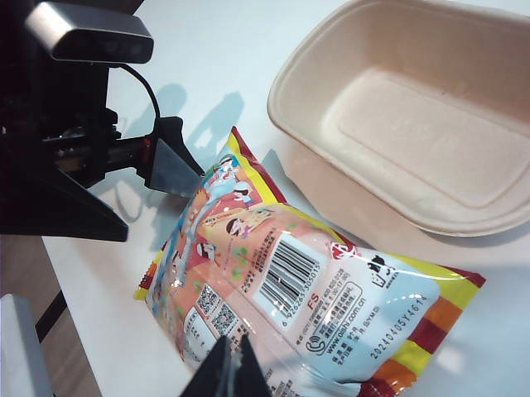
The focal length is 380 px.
**Question:** Is the bag at pixel [289, 290] within 2 cm of the gripper's line of approach?
**Answer:** No

**Question:** Is the box at pixel [397, 107] within 5 cm of the gripper's line of approach?
**Answer:** No

**Question:** How far is the box at pixel [397, 107] beyond where the jaws currently end, along the gripper axis in cm? Reply in plain English.
**Answer:** 18.6 cm along the approach axis.

**Question:** If we only count the gripper's forward direction, how far is the bag at pixel [289, 290] from the fingertips in cm? Reply in plain English.
**Answer:** Roughly 5.5 cm.

